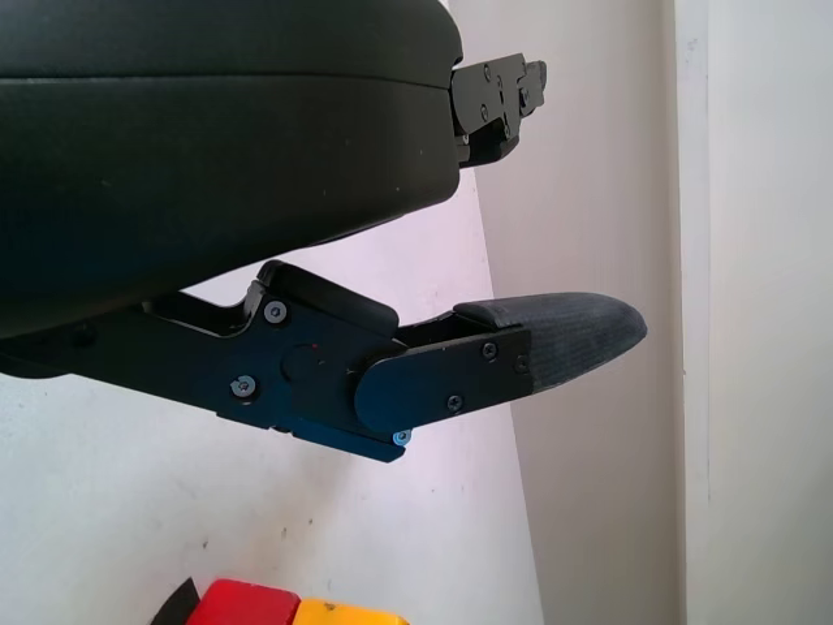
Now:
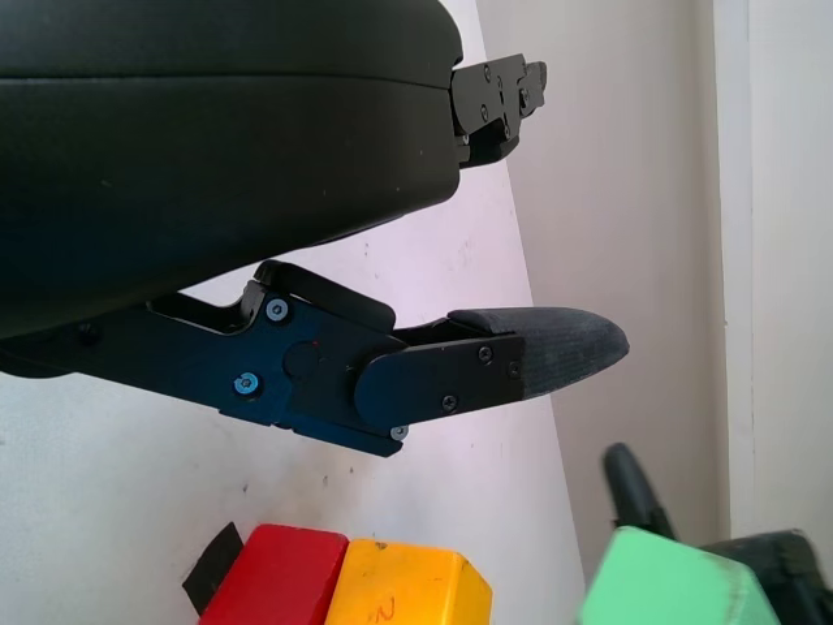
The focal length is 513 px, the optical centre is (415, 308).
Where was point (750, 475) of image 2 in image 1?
[704, 527]
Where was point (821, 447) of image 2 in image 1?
[770, 501]
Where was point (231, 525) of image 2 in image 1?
[189, 580]
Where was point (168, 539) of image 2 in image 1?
[127, 598]
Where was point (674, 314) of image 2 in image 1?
[635, 368]
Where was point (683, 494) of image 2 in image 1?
[642, 542]
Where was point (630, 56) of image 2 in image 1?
[596, 128]
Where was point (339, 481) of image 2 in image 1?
[297, 533]
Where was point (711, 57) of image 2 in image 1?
[668, 136]
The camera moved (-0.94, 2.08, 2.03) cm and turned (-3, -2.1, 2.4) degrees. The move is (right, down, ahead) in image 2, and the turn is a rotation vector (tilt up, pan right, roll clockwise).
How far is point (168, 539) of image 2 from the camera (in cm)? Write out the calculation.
Same point in image 1: (127, 598)
Lens distortion: small
Corrected for the turn = (127, 598) rotated by (3, 2.1, -2.4) degrees = (170, 569)
Disparity in y = 569 − 539 = 30 px
Pixels from centre = 569 − 308 = 261 px
Depth = (focal length × move down − pixels from centre × move ahead) / disparity = (513 × 2.08 − 261 × 2.03) / 30 = (1067.04 − 529.83) / 30 = 537.21 / 30 = 17.9 cm
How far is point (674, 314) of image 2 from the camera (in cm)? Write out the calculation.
Same point in image 1: (635, 368)
Lens distortion: small
Corrected for the turn = (635, 368) rotated by (3, 2.1, -2.4) degrees = (658, 332)
Disparity in y = 332 − 314 = 18 px
Pixels from centre = 332 − 308 = 24 px
Depth = (focal length × move down − pixels from centre × move ahead) / disparity = (513 × 2.08 − 24 × 2.03) / 18 = (1067.04 − 48.72) / 18 = 1018.32 / 18 = 56.6 cm
